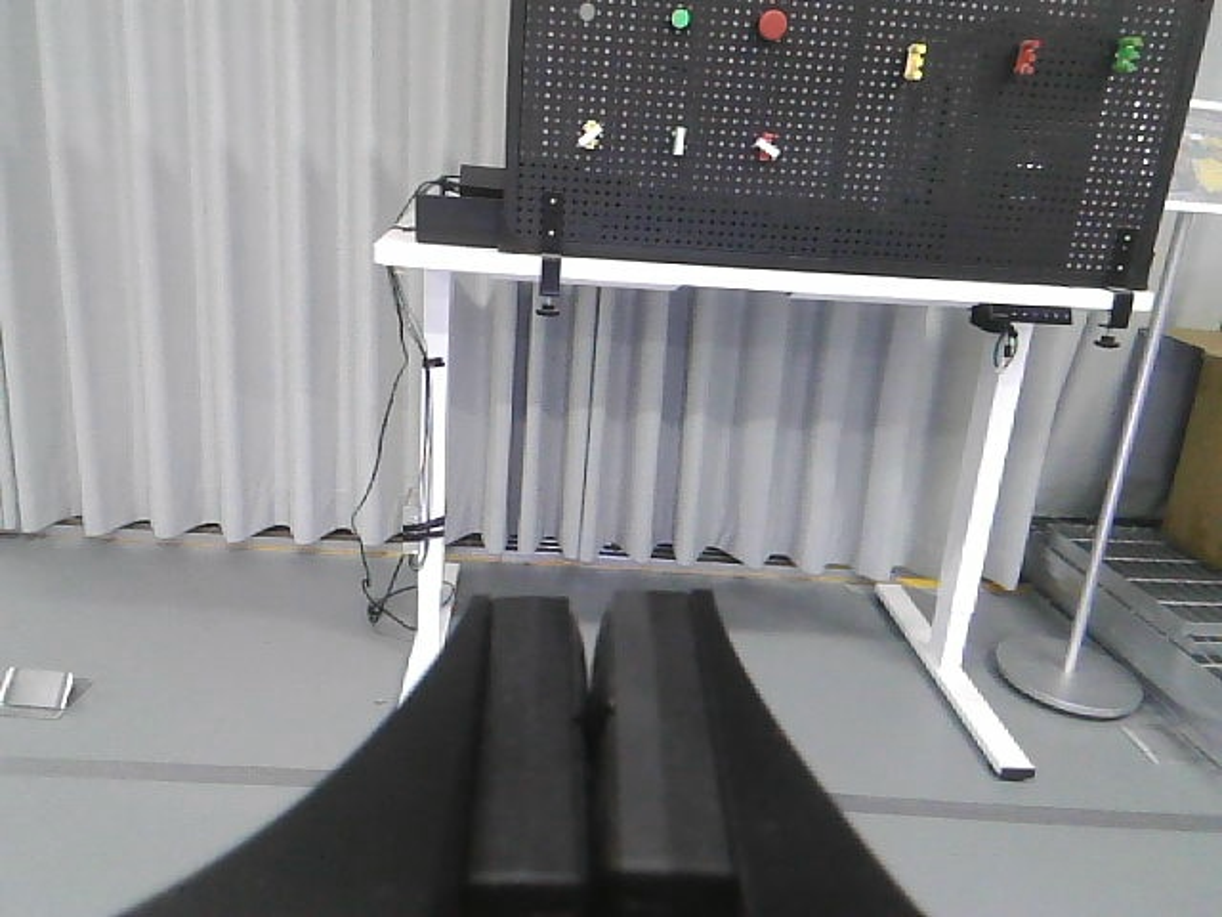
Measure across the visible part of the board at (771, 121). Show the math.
Physical size ≈ 97.8 cm
Edges: (507, 106), (1178, 146)
Apparent size = √((1178 − 507)² + (146 − 106)²) = 672 px
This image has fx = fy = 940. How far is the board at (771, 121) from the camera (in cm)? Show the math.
Distance = focal length × physical size ÷ apparent size = 940 × 97.8 ÷ 672 = 136.8 cm
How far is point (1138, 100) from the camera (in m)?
1.364
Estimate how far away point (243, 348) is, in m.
2.123
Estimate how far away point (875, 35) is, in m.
1.325
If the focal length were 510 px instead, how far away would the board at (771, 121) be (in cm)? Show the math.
Distance = focal length × physical size ÷ apparent size = 510 × 97.8 ÷ 672 = 74.2 cm
